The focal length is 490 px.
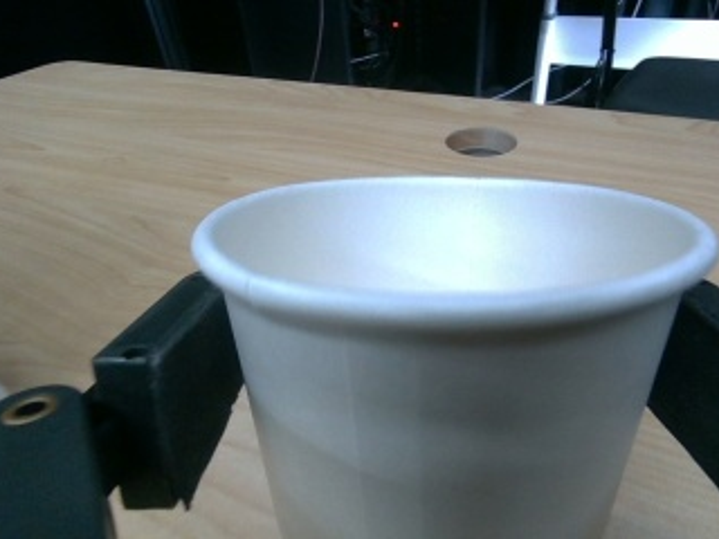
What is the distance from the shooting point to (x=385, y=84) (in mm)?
1892

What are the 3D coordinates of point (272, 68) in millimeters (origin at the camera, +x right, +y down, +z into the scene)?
(-263, -619, 1515)

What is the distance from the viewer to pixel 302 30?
142.4 cm

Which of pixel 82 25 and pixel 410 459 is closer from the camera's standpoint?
pixel 410 459

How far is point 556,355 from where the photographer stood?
0.178 ft

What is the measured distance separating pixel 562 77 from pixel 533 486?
192.0cm

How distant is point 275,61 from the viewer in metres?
1.500

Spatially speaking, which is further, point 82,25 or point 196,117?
point 82,25

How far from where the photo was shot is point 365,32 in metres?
1.836

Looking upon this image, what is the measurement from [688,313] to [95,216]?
310mm

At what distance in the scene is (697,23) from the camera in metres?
1.360

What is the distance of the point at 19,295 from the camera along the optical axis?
244 millimetres

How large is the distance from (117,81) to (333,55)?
1076 mm

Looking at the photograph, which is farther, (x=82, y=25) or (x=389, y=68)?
(x=389, y=68)

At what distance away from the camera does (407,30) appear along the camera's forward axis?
1.937 m

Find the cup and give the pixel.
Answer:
[454, 337]

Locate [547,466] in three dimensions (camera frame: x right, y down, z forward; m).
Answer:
(0.024, 0.025, 0.062)

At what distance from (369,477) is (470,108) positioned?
14.84 inches
